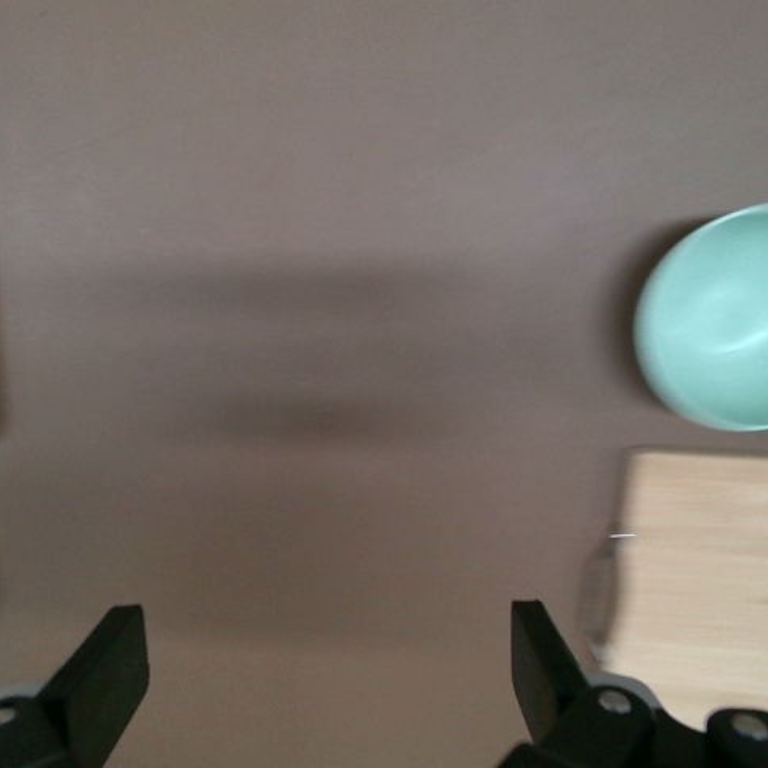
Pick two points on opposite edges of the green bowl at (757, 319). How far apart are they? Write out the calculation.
Physical size ~ 13.5 cm
Edges: (757, 207), (757, 429)
Size in the image = 429 - 207 = 222 px
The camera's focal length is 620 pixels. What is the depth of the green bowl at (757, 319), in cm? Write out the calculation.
Distance = focal length * physical size / size in the image = 620 * 13.5 / 222 = 37.7 cm
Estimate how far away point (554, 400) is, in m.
0.441
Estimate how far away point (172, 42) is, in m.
0.421
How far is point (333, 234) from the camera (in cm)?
43.5
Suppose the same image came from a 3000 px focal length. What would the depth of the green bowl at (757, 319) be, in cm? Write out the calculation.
Distance = focal length * physical size / size in the image = 3000 * 13.5 / 222 = 182.4 cm
